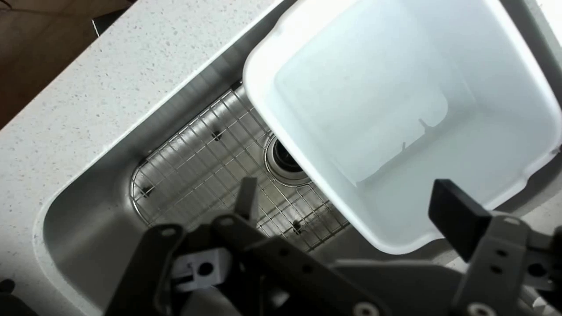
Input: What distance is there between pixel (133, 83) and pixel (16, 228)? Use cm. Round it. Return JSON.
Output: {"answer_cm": 27}
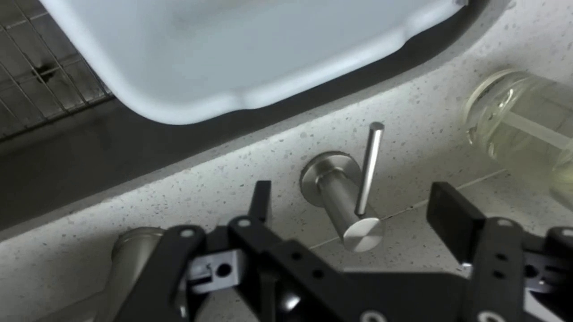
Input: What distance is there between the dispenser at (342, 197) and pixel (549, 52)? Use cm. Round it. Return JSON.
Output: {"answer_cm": 20}
